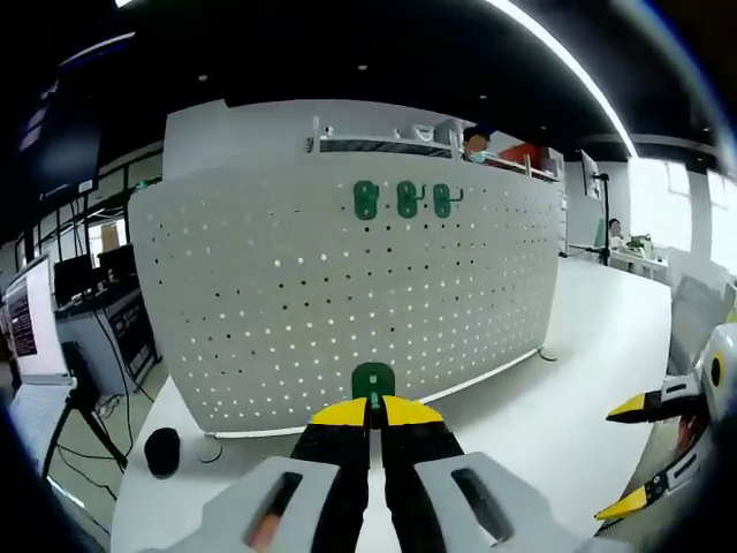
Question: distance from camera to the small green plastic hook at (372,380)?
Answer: 13 cm

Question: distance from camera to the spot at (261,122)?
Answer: 213 cm

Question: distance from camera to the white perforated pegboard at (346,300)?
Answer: 29 cm

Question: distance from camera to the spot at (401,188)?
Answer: 27 cm

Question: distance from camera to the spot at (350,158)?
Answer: 25 cm

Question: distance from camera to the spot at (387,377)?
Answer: 13 cm

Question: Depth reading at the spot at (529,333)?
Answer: 43 cm

